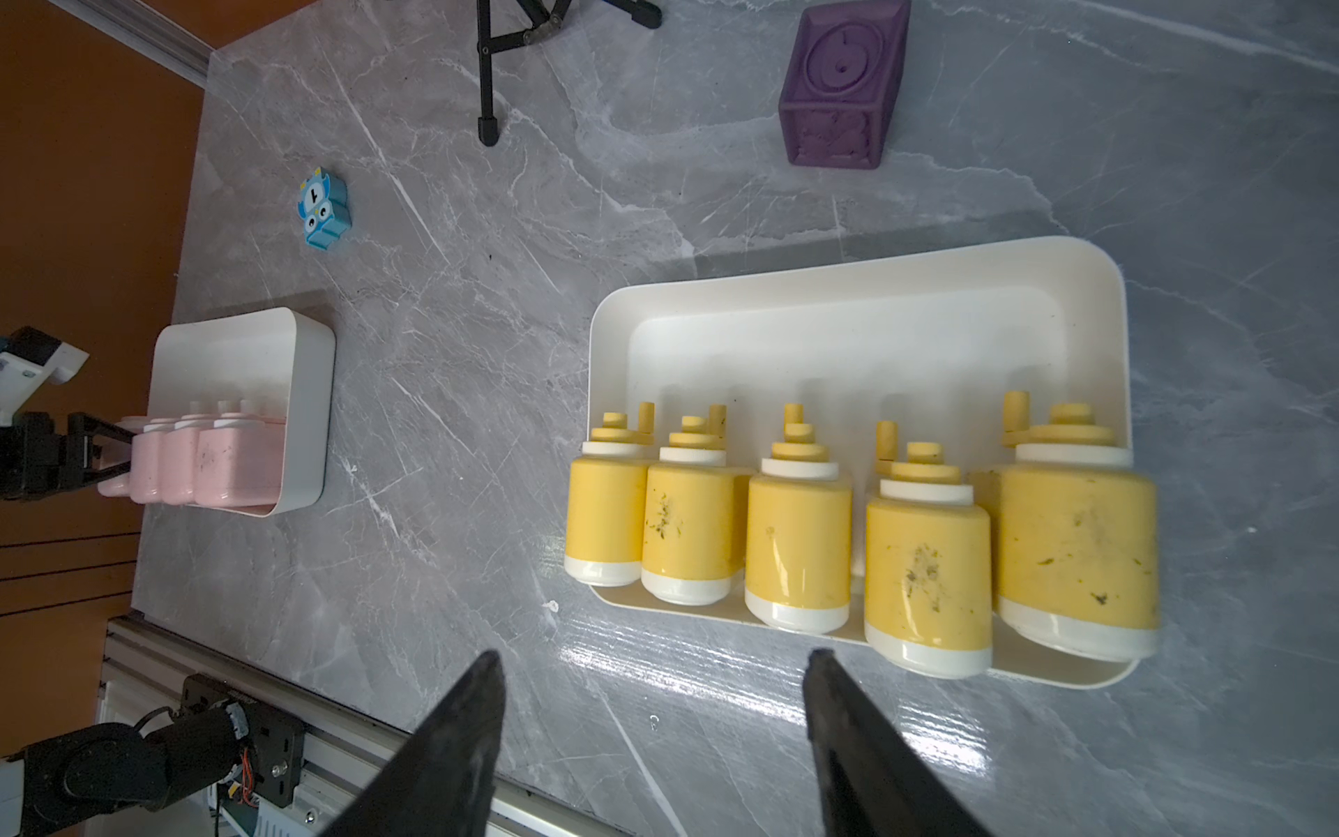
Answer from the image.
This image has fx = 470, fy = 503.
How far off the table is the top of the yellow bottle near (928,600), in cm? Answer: 9.0
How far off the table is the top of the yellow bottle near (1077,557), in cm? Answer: 9.1
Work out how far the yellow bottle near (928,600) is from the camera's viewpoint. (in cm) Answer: 18.1
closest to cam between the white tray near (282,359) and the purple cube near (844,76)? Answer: purple cube
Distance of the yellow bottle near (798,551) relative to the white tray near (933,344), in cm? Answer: 14.6
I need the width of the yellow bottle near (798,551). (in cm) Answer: 4.5
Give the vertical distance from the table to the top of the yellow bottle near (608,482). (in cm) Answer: 8.8
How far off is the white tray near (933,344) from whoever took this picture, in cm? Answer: 26.5
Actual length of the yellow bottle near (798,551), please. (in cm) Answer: 11.3
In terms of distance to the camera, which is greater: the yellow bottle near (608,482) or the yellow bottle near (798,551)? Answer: yellow bottle near (608,482)
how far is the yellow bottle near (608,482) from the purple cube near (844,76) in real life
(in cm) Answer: 23.6
